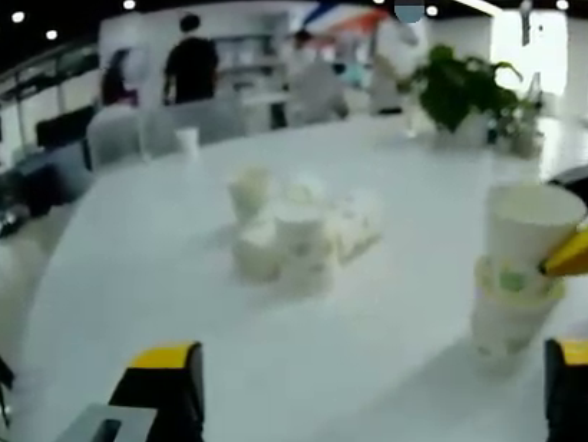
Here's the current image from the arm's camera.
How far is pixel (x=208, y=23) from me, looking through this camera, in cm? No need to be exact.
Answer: 412
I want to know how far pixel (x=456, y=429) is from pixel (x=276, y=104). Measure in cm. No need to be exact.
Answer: 303
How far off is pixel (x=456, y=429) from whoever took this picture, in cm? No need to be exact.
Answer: 15
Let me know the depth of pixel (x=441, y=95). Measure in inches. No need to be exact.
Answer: 28
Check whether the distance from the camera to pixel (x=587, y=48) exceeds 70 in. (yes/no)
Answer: yes
